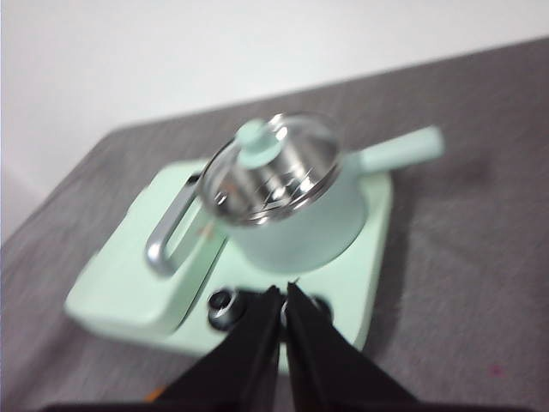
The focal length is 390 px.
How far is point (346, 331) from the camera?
0.329m

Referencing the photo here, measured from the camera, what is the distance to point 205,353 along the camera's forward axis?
376mm

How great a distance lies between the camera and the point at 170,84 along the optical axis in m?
0.899

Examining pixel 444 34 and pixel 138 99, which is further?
pixel 138 99

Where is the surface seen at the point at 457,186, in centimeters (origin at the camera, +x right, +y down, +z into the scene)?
(20.8, -2.1, 46.0)

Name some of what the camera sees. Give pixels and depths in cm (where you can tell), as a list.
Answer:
- mint-green small steamer (300,219): 34.1 cm
- glass lid (273,170)

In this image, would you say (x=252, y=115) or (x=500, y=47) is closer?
(x=500, y=47)

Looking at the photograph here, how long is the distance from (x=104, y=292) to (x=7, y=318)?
0.331 metres

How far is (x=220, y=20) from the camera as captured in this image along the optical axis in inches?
29.32

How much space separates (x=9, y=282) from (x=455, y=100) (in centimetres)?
82.5

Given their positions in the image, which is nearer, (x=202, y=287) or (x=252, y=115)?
(x=202, y=287)

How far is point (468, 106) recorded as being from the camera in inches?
21.74

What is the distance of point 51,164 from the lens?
1.289 meters

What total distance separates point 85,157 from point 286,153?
82.4 cm

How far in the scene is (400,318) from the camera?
14.79 inches

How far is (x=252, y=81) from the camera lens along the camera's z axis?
2.703ft

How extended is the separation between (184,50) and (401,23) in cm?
44.0

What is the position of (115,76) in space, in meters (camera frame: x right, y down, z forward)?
(-0.397, -0.306, 0.929)
